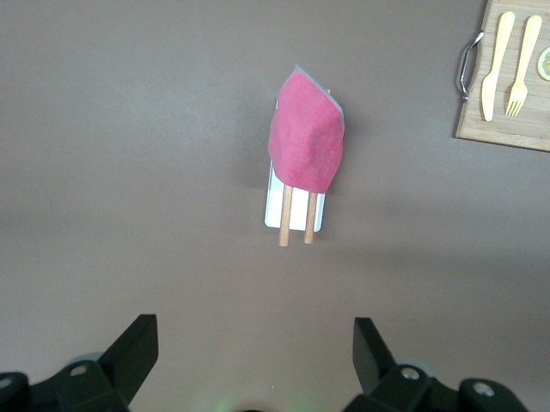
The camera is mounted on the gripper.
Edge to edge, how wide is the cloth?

11.1 cm wide.

